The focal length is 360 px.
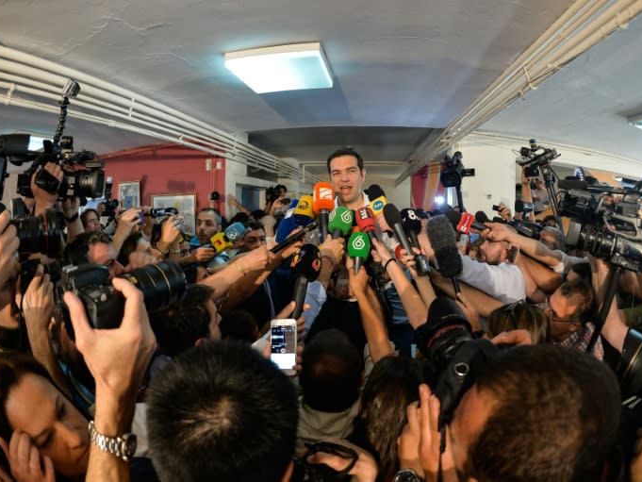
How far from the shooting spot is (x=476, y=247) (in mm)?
2879

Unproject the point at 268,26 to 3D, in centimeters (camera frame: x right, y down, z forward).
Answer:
(-40, -163, 278)

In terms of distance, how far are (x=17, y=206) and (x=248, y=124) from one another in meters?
3.89

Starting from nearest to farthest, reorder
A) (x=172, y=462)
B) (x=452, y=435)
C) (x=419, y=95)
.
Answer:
1. (x=172, y=462)
2. (x=452, y=435)
3. (x=419, y=95)

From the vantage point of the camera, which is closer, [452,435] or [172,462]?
[172,462]

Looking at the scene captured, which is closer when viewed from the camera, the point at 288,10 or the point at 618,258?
the point at 618,258

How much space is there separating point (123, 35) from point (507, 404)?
3451 mm

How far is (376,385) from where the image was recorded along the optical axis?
1.01 metres

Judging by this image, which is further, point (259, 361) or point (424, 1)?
point (424, 1)

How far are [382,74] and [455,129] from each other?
66.4 inches

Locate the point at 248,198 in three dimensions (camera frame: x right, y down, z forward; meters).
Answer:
(-1.46, -0.86, 7.39)

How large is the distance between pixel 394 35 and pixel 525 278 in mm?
2098

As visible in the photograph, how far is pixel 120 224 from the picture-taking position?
8.23 ft

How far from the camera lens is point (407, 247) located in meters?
1.58

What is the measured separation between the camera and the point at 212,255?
104 inches

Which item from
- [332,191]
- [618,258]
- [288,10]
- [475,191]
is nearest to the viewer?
[618,258]

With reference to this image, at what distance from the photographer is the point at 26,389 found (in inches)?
35.4

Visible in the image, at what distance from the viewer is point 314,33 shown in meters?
2.89

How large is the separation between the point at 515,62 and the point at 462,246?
64.9 inches

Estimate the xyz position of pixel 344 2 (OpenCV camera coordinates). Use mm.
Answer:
(163, -1625, 2466)

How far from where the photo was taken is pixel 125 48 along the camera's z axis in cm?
306

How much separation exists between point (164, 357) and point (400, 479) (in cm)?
83

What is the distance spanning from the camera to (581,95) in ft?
12.9
